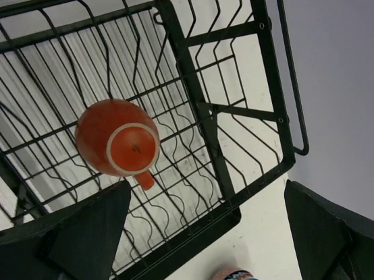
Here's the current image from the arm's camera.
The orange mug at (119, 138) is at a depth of 18 cm.
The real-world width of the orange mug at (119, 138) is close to 7 cm.
